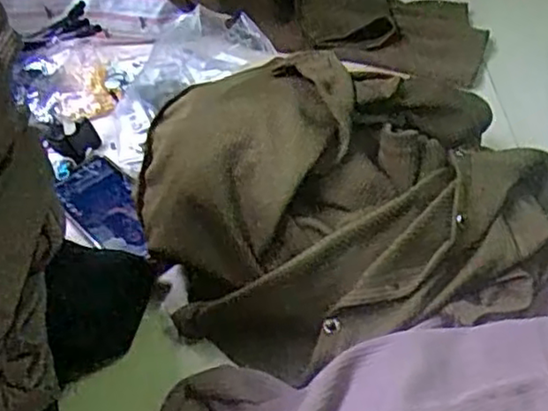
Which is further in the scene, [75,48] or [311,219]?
[75,48]

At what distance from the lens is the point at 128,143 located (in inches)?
27.59

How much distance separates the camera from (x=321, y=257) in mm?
516

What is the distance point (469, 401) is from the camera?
0.441m

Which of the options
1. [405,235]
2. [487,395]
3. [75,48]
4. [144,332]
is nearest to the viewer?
[487,395]

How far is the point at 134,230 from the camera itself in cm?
64.3

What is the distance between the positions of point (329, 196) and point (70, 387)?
0.255 m

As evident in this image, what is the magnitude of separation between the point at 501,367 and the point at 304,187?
0.190 metres

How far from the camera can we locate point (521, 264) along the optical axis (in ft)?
1.723

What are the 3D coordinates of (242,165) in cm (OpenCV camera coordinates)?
(-2.5, -3.2, 53.2)

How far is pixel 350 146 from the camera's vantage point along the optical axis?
539 mm

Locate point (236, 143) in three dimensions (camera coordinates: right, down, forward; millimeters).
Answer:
(-30, -50, 539)

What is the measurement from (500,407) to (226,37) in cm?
47.7

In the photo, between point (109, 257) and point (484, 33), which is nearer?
point (109, 257)

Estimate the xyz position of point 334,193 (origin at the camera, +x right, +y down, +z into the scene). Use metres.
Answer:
(0.047, -0.009, 0.528)

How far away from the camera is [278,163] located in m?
0.526

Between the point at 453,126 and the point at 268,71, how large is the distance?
0.166 meters

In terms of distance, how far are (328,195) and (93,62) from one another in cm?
38.3

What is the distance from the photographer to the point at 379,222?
522mm

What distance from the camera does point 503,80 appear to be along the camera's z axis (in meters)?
0.861

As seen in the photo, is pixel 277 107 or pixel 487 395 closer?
pixel 487 395

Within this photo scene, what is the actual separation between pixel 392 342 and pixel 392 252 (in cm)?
6.8

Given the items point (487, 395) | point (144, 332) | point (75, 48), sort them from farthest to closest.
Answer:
1. point (75, 48)
2. point (144, 332)
3. point (487, 395)
